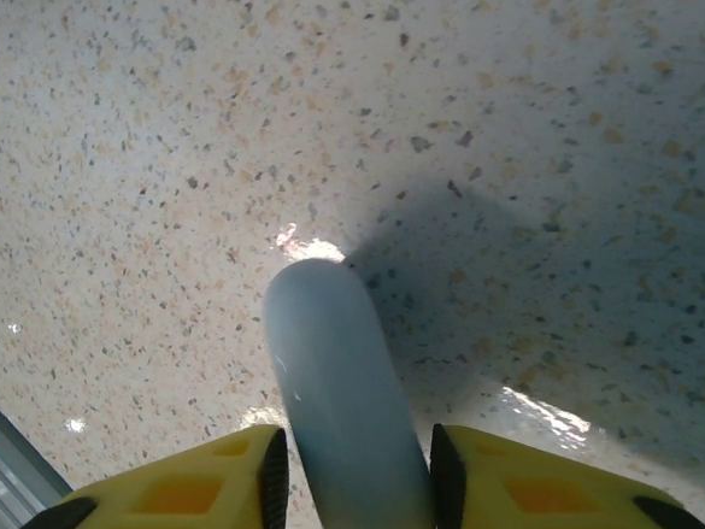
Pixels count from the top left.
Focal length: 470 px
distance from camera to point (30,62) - 16.1 cm
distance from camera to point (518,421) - 10.5 cm
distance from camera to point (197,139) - 13.2 cm
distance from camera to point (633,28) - 7.8 cm
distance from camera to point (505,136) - 9.2 cm
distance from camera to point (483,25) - 8.9 cm
